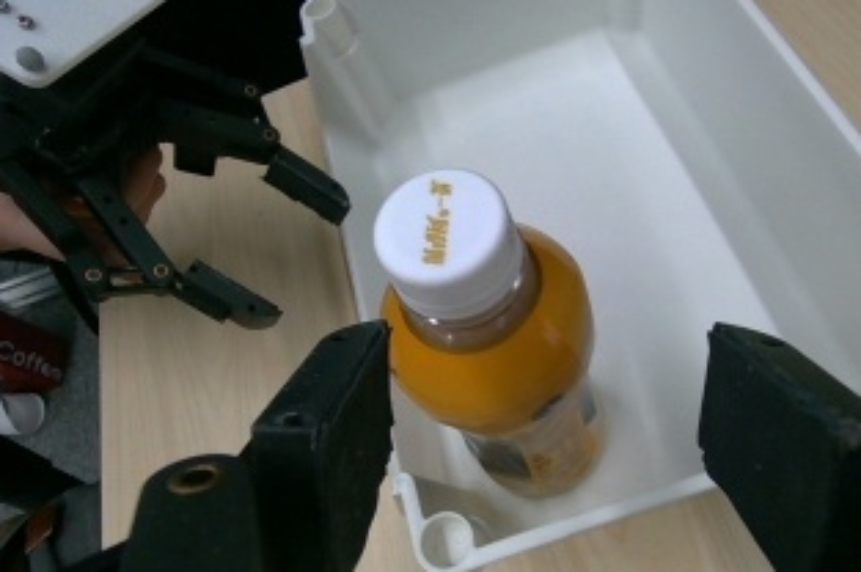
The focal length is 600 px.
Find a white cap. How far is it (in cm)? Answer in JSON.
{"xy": [447, 237], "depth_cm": 12.2}
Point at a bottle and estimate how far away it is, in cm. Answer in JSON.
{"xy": [488, 303], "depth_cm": 13.0}
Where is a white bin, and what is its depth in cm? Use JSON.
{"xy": [628, 100], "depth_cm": 34.9}
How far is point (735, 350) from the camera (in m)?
0.091
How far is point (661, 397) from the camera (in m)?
0.268
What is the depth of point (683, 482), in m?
0.177
